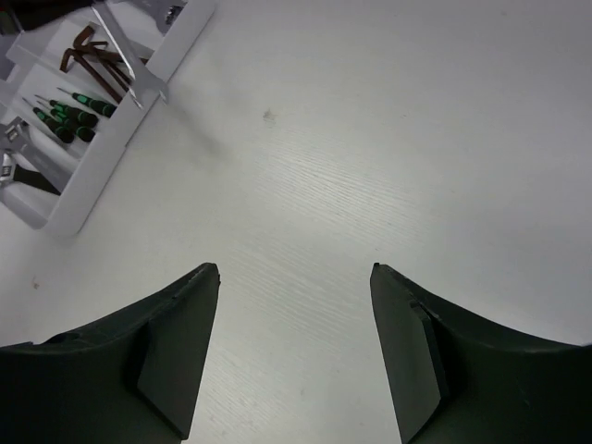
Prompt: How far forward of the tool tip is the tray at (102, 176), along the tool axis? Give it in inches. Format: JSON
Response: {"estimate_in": 9.5}

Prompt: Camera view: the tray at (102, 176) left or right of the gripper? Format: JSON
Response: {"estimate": "left"}

